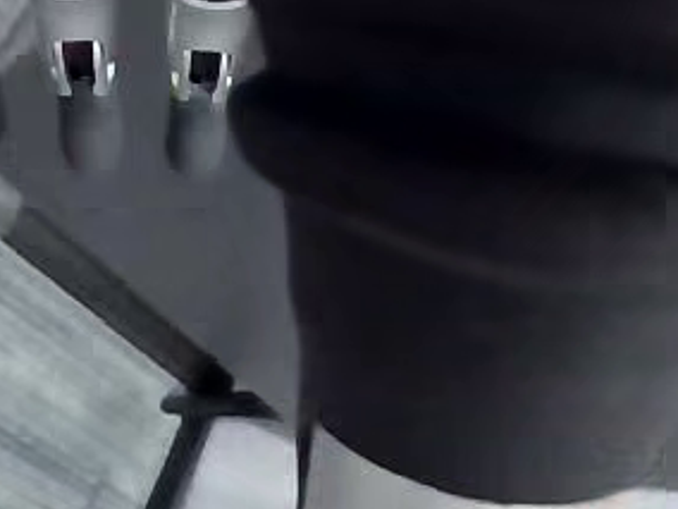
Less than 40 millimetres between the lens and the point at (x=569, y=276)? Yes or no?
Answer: no
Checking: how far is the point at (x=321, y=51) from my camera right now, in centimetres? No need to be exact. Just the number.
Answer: 6
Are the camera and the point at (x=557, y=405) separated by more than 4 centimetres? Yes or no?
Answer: yes
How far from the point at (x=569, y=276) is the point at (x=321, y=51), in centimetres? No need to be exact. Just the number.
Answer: 3
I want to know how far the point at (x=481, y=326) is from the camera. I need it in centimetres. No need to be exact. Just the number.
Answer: 7
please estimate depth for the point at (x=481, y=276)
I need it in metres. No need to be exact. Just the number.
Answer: 0.07
